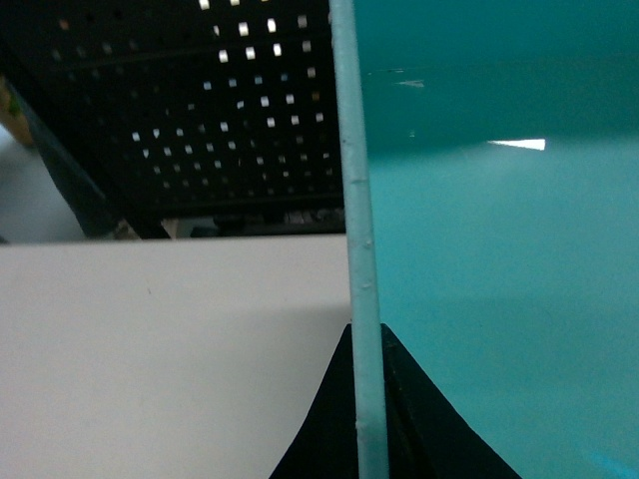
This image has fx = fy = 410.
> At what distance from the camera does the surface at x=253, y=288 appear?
36.2 cm
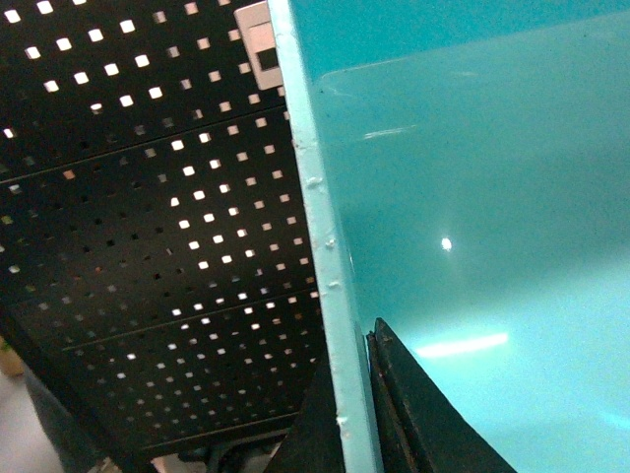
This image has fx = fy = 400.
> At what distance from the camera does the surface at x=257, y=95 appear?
44.7 cm
